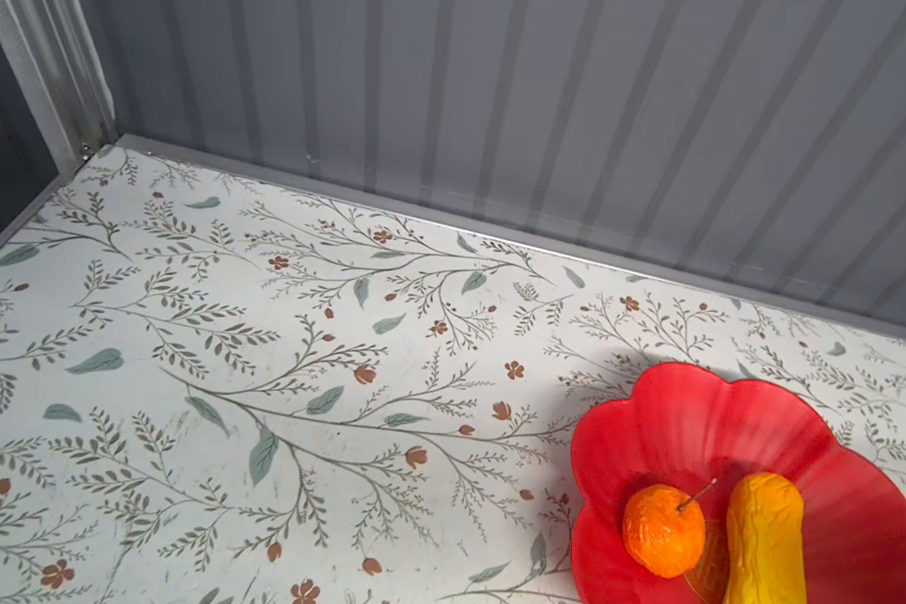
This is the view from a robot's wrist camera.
camera frame: the location of the long yellow fruit seen at 764,601 relative to the bowl seen at 699,426, as left/right, up/down, forward/back distances? Roughly is fine.
right: 0cm, then down: 8cm, then back: 10cm
if the fingers only open to 9cm, is the small orange seen at 662,533 narrow enough for them?
yes
Should the bowl seen at 699,426 go down or up in the frame in order to reach the small orange seen at 662,533?
down
